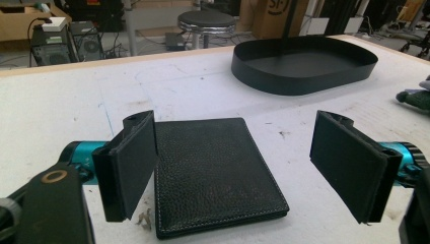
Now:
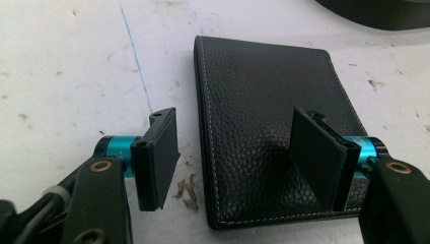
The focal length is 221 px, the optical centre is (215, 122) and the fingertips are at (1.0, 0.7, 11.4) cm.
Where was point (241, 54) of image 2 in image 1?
[180, 129]
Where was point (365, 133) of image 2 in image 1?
[268, 169]
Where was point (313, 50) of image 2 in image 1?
[233, 119]
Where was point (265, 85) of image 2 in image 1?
[195, 146]
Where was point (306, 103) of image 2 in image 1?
[226, 154]
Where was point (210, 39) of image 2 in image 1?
[160, 123]
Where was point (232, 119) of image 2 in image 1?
[173, 170]
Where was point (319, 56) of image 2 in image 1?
[237, 122]
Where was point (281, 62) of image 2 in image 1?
[211, 130]
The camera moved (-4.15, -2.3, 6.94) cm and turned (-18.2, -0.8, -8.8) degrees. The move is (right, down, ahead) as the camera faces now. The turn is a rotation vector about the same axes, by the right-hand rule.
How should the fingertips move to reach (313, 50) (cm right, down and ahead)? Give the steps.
Same point in image 1: (233, 119)
Lens distortion: small
With the camera's turn undone = (233, 119) rotated by (18.2, 0.8, 8.8) degrees = (243, 50)
Disparity in x = 243 - 313 = -70 px
Pixels from centre = 243 - 215 = 28 px
Depth = (focal length * move right - pixels from centre * move ahead) / disparity = (221 * (-4.15) - 28 * 6.94) / (-70) = (-917.15 - 194.32) / (-70) = -1111.47 / (-70) = 15.9 cm
Right of the camera ≈ 7.2 cm
Down from the camera ≈ -5.2 cm
Offset = (right, down, depth) - fingertips = (7.2, -5.2, 15.9) - (1.0, 0.7, 11.4) = (6.2, -5.9, 4.5) cm
Would the fingertips close on that exact spot? no
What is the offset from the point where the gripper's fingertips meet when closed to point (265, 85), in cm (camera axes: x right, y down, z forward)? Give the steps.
Same point in image 1: (195, 146)
Lens distortion: small
With the camera's turn undone = (195, 146) rotated by (18.2, 0.8, 8.8) degrees = (200, 72)
Disparity in x = 200 - 265 = -65 px
Pixels from centre = 200 - 215 = -15 px
Depth = (focal length * move right - pixels from centre * move ahead) / disparity = (221 * (-4.15) - (-15) * 6.94) / (-65) = (-917.15 - (-104.1)) / (-65) = -813.05 / (-65) = 12.5 cm
Right of the camera = (x - centre x) * depth / focal length = (265 - 215) * 12.5 / 221 = 2.8 cm
Down from the camera = (y - centre y) * depth / focal length = (85 - 122) * 12.5 / 221 = -2.1 cm
Offset = (right, down, depth) - fingertips = (2.8, -2.1, 12.5) - (1.0, 0.7, 11.4) = (1.8, -2.8, 1.1) cm
Would the fingertips close on that exact spot? no
